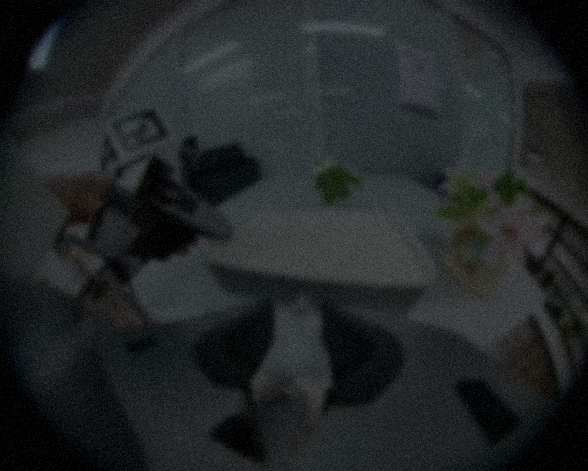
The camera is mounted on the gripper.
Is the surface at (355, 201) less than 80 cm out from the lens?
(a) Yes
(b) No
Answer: a
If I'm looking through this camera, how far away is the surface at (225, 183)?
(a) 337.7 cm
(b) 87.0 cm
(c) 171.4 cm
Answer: b
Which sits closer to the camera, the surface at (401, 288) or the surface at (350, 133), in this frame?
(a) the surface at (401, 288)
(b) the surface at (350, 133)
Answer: a
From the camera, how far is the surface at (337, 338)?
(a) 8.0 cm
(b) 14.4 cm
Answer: a
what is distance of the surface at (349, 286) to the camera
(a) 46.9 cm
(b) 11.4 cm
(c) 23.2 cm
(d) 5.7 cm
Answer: b
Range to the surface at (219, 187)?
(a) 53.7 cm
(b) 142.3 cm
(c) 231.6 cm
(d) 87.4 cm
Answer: d
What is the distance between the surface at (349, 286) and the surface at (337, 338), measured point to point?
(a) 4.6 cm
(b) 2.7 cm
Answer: a
